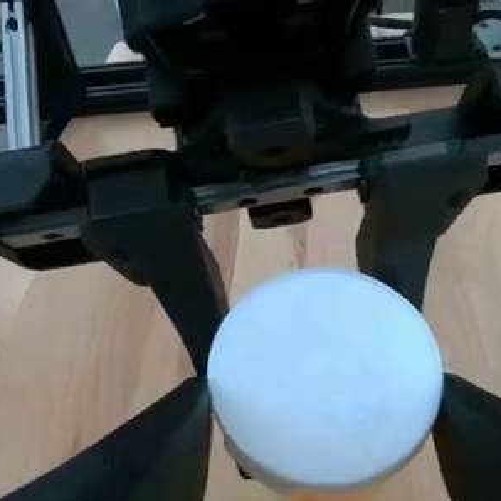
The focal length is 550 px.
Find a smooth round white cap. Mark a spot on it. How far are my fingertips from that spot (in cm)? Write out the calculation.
Where the fingertips would meet: pixel (318, 397), depth ~ 10.9 cm
Smooth round white cap: pixel (325, 360), depth ~ 10.3 cm
Ahead = object depth - fingertip depth = 10.3 - 10.9 = -0.6 cm
Right of the fingertips ~ 0.1 cm
Down from the fingertips ~ -0.8 cm
Total distance = sqrt(ahead**2 + right**2 + down**2) = sqrt((-0.6)**2 + 0.1**2 + (-0.8)**2) = 1.0 cm
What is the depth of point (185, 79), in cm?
13.9
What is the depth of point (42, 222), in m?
0.15
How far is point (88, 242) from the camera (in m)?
0.14
